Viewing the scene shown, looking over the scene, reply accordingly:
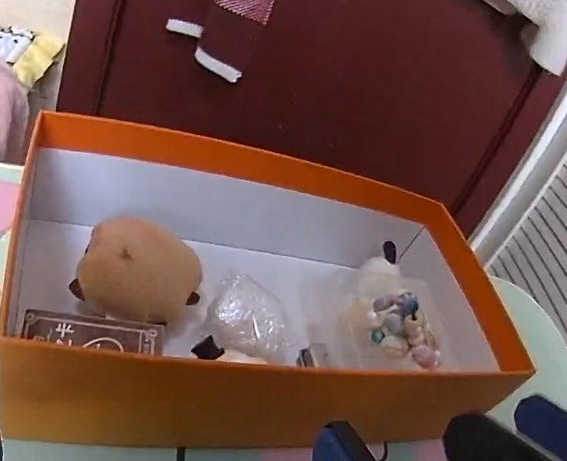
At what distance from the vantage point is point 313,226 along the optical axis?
28.6 centimetres

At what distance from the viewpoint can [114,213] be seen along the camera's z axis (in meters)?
0.240

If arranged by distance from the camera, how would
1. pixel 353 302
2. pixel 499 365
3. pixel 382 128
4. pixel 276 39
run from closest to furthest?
pixel 499 365 < pixel 353 302 < pixel 276 39 < pixel 382 128

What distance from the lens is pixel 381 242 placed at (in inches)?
12.24

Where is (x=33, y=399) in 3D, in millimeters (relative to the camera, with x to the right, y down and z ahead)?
(-76, 52, 131)

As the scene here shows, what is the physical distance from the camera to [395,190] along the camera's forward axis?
0.287 m

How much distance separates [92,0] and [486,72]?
63.5cm

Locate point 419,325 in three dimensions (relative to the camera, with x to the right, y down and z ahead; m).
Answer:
(0.060, 0.038, 0.204)

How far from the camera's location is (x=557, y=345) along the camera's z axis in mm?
406

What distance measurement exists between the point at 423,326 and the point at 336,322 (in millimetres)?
76

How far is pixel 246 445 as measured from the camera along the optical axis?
0.188 m

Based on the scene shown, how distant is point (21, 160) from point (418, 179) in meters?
0.666

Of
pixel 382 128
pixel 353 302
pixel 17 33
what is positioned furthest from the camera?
pixel 382 128

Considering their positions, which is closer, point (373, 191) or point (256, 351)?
point (256, 351)

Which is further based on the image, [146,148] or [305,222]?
[305,222]

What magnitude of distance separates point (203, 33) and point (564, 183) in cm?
65.8

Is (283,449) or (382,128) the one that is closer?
(283,449)

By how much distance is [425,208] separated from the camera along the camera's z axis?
303mm

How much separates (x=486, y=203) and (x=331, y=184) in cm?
74.8

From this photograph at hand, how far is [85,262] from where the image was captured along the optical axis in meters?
0.194

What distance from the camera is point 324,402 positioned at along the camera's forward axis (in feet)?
0.568

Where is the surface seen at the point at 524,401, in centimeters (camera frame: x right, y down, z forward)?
(10.9, 6.7, 18.6)

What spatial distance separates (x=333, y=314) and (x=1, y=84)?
48.6cm
